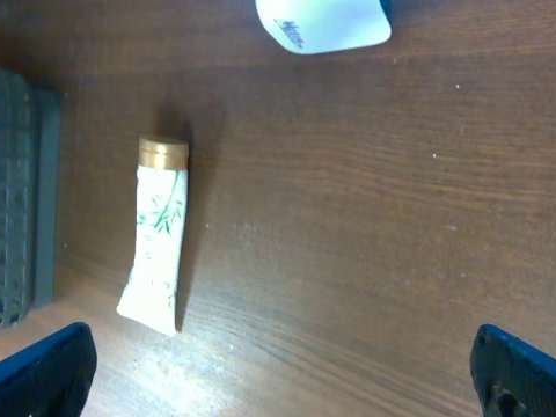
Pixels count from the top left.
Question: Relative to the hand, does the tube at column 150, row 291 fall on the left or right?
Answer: left

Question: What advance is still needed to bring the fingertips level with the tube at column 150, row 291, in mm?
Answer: ~247 mm

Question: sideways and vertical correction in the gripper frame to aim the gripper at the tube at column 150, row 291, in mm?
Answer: 137 mm left; 171 mm down

